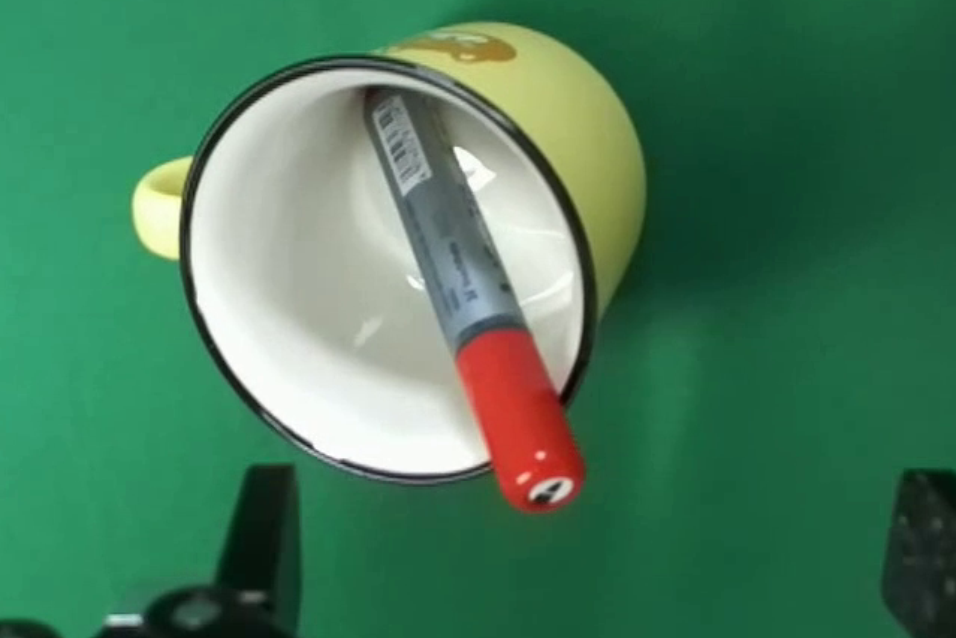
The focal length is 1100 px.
**Question:** Along whichever side is longest, how long is the red cap?
**Answer:** 0.039 m

